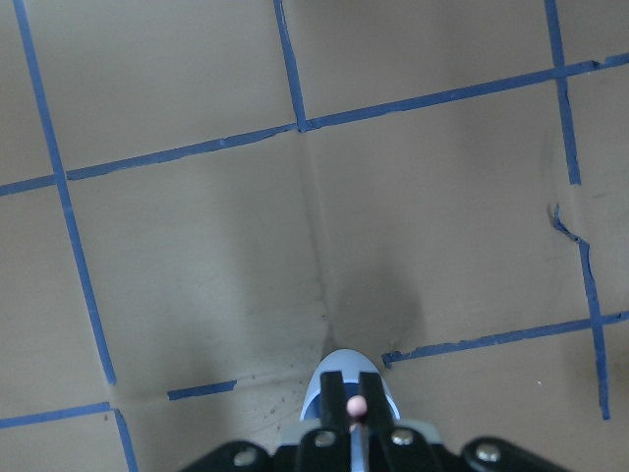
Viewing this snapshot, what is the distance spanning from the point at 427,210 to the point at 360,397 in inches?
12.18

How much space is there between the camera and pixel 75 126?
440 mm

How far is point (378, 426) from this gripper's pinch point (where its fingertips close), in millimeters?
38

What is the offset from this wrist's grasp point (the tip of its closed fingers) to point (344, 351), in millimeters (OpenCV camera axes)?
(12, 54, 277)

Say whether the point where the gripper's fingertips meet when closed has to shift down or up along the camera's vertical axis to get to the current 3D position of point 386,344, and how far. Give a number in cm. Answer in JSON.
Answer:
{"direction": "down", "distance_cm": 5.0}

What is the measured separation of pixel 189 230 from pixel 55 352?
19.3cm

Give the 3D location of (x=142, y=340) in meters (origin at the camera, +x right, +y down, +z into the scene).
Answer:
(-0.181, 0.110, 0.461)

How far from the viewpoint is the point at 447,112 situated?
0.421 metres

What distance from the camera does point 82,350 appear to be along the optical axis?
0.465 meters

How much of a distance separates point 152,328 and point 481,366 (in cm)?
32.9

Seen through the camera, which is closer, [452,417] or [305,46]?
[305,46]

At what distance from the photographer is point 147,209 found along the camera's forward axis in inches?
17.54

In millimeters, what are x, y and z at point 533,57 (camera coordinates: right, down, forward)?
(194, -160, 413)

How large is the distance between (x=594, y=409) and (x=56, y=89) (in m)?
0.610

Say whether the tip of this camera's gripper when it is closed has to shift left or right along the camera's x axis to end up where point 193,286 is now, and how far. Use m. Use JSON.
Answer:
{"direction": "left", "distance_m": 0.137}

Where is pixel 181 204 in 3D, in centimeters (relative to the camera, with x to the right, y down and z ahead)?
(-13.6, -2.8, 44.3)

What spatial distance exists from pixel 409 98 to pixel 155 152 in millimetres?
247

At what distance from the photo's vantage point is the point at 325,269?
1.454 feet

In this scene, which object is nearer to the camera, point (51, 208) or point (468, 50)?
point (468, 50)

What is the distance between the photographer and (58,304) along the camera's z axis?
18.15 inches

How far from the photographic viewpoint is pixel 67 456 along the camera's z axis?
479 mm

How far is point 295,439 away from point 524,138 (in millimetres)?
373

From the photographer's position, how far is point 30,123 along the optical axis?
1.450 ft

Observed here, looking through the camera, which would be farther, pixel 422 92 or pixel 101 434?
pixel 101 434

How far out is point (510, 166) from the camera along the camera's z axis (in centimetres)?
42.4
